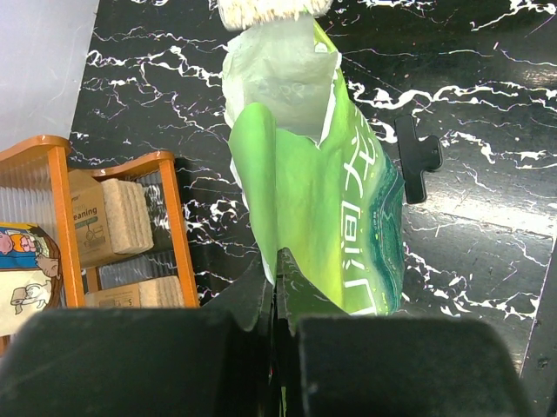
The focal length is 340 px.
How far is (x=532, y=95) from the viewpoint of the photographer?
0.35 meters

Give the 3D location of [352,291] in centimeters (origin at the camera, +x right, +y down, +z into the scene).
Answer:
(4.4, 4.8, 20.5)

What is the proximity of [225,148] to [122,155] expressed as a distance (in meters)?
0.19

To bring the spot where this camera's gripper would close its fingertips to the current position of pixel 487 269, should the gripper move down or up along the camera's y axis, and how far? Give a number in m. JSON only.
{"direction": "down", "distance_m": 0.042}

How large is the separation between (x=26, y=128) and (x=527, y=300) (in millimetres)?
699

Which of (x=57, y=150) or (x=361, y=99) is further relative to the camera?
(x=361, y=99)

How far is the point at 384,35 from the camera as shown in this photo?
40.4 centimetres

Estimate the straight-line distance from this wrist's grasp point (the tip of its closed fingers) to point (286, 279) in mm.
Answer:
45

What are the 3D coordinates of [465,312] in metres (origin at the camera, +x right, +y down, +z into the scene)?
(0.198, 0.108, 0.359)

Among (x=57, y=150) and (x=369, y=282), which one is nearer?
(x=369, y=282)

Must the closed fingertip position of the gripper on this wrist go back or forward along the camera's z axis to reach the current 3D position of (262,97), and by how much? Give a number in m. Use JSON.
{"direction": "forward", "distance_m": 0.037}

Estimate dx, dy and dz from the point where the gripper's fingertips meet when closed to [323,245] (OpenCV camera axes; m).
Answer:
(0.024, -0.002, 0.024)

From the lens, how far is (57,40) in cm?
53.0

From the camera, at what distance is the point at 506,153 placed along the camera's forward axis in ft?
1.16

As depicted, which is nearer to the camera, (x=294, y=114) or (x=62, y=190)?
(x=294, y=114)

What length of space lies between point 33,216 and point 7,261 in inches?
3.44

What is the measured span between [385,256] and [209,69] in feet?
1.24

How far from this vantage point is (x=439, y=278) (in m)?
0.37

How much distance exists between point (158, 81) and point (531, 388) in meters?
0.61

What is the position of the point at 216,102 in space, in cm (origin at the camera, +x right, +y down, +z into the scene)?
(-9.0, -15.5, 48.1)

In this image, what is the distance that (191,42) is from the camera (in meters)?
0.50

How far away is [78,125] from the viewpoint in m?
0.57

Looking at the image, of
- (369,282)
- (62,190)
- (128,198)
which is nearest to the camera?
(369,282)

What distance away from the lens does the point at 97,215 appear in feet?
1.48

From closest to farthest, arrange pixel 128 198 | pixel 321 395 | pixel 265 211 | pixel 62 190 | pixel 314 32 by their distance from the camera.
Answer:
pixel 321 395
pixel 265 211
pixel 314 32
pixel 62 190
pixel 128 198

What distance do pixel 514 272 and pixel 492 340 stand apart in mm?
386

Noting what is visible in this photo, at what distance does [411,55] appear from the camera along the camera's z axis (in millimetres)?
392
